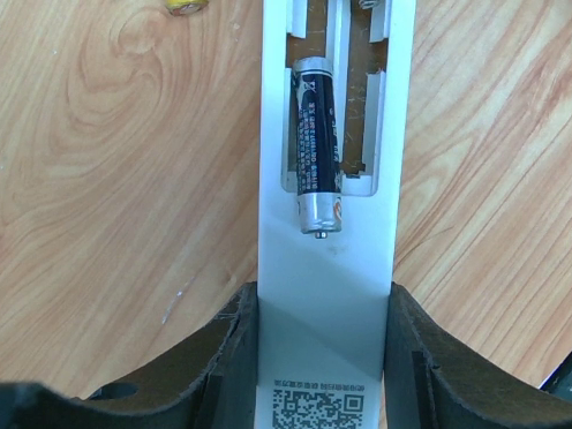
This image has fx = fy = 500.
If I drew a straight line from pixel (x=93, y=57) to the white remote at (x=328, y=266), how long would it be?
(a) 13.6 cm
(b) 8.7 cm
(c) 5.6 cm
(d) 3.6 cm

(b)

For my depth test, please say which of pixel (x=125, y=401) and the white remote at (x=328, y=266) is the farther object.
(a) the white remote at (x=328, y=266)
(b) pixel (x=125, y=401)

(a)

What's nearer the camera in this picture, pixel (x=162, y=396) or pixel (x=493, y=292)?
(a) pixel (x=493, y=292)
(b) pixel (x=162, y=396)

(b)

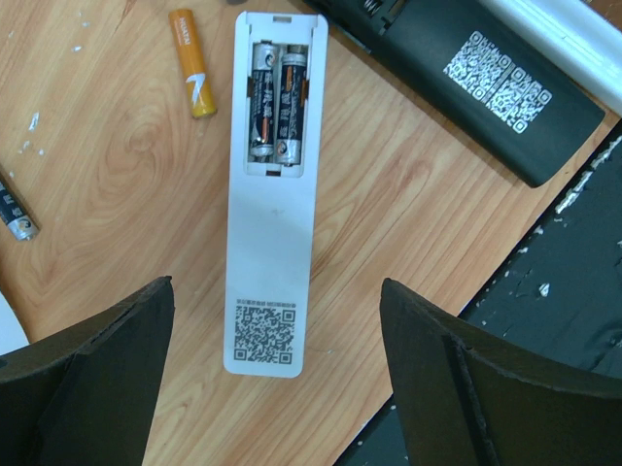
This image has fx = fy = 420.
If I drew a straight line from the white remote at (x=269, y=252) to pixel (x=421, y=35), how long would it be?
(a) 10.3 cm
(b) 16.3 cm

(a)

For my depth test, please say which of pixel (x=421, y=35) and pixel (x=570, y=216) is the farther object.
(a) pixel (x=570, y=216)
(b) pixel (x=421, y=35)

(a)

What's nearer the camera in this picture, pixel (x=57, y=367) or pixel (x=563, y=125)?
(a) pixel (x=563, y=125)
(b) pixel (x=57, y=367)

(b)

